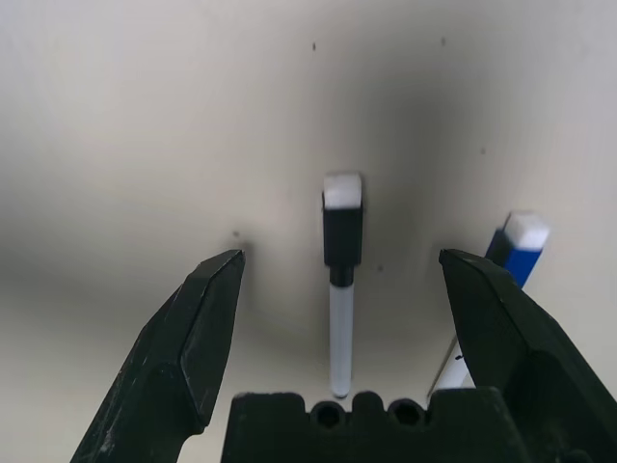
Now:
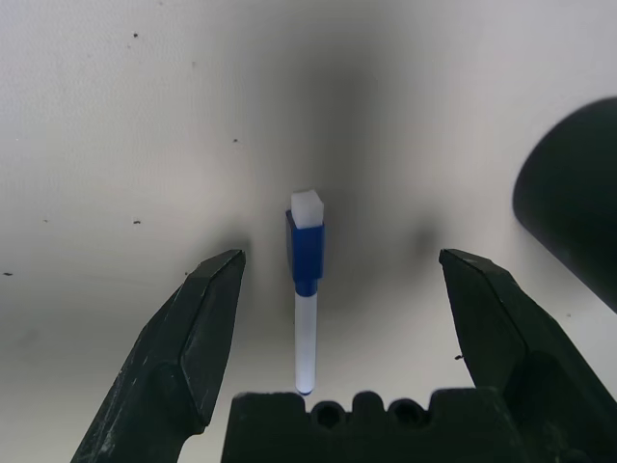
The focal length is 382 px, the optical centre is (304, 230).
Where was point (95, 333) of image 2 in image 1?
[306, 313]
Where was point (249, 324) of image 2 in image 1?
[435, 338]
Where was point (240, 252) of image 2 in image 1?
on the gripper
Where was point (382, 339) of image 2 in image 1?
hidden
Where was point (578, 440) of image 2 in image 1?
on the gripper
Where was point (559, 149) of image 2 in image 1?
out of view
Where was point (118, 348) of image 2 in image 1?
[316, 331]
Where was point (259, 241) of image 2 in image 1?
hidden
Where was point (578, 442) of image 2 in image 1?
on the gripper
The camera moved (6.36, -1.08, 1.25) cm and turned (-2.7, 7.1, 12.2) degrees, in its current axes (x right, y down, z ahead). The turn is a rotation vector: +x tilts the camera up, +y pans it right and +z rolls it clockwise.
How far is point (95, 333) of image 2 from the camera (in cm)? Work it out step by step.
Match in image 1: (306, 313)
Lens distortion: small
Without the rotation = (306, 313) rotated by (2.7, -7.1, -12.2) degrees = (275, 297)
Parallax in x = 275 - 95 = 180 px
Pixels from centre = 275 - 304 = -29 px
Depth = (focal length * move right - pixels from centre * move ahead) / parallax = (382 * 6.36 - (-29) * 1.25) / 180 = (2429.52 - (-36.25)) / 180 = 2465.77 / 180 = 13.7 cm
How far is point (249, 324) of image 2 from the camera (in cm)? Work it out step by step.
Match in image 1: (435, 338)
Lens distortion: small
Without the rotation = (435, 338) rotated by (2.7, -7.1, -12.2) degrees = (400, 292)
Parallax in x = 400 - 249 = 151 px
Pixels from centre = 400 - 304 = 96 px
Depth = (focal length * move right - pixels from centre * move ahead) / parallax = (382 * 6.36 - 96 * 1.25) / 151 = (2429.52 - 120) / 151 = 2309.52 / 151 = 15.3 cm
